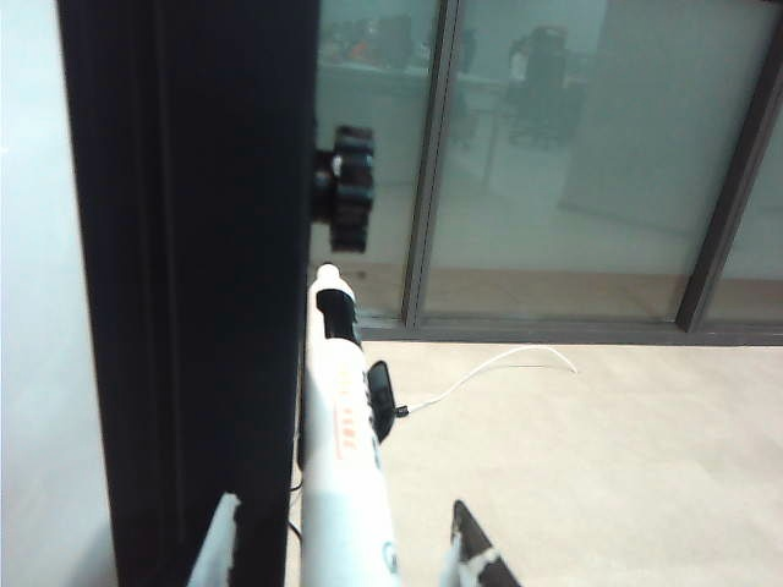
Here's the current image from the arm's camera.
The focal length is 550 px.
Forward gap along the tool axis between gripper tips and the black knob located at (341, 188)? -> about 2.5 centimeters
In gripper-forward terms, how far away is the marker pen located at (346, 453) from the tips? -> about 0.7 centimeters
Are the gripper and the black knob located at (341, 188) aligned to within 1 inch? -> no
